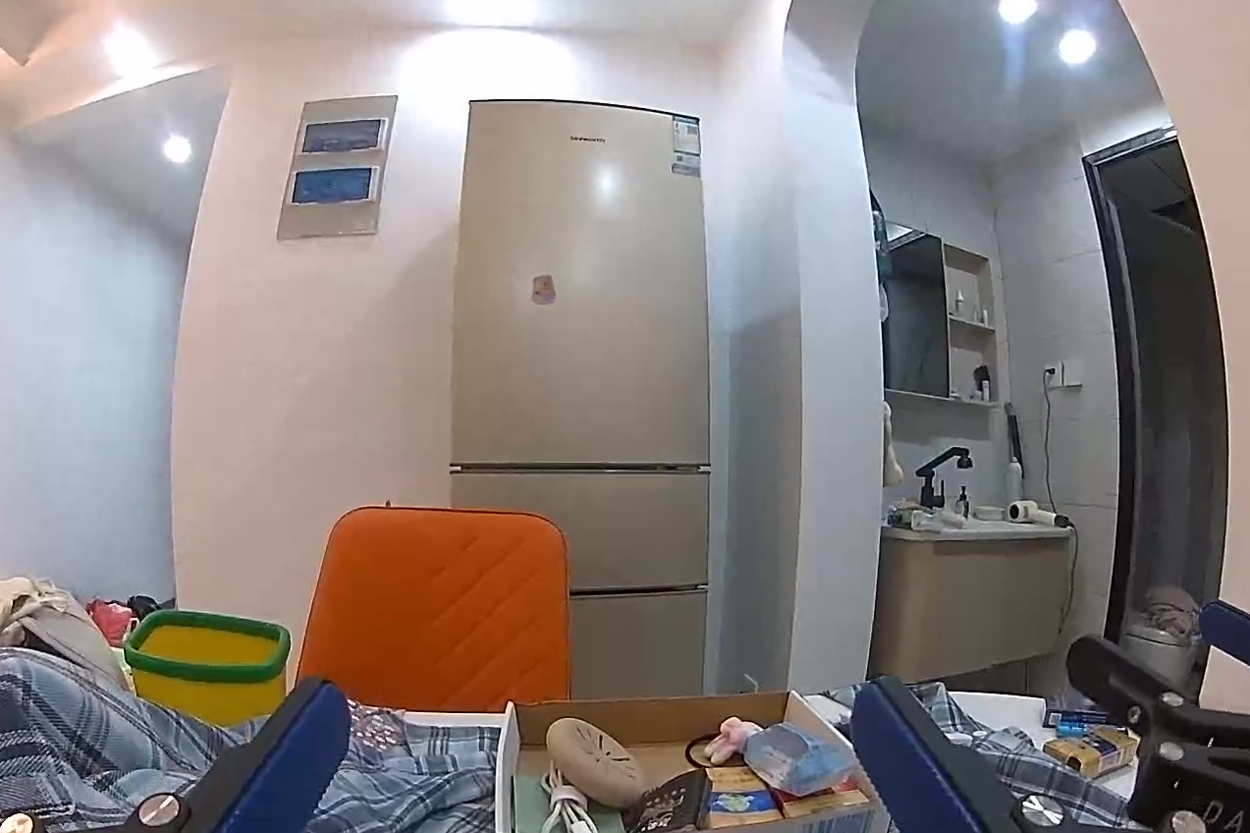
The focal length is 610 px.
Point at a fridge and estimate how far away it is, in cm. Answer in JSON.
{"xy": [578, 337], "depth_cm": 115.9}
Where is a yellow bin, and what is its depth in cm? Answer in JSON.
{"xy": [218, 669], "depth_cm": 36.4}
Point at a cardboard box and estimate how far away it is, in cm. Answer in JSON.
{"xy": [654, 727], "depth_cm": 47.4}
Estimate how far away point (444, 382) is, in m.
1.612
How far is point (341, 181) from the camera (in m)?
1.511
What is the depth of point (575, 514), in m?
1.178
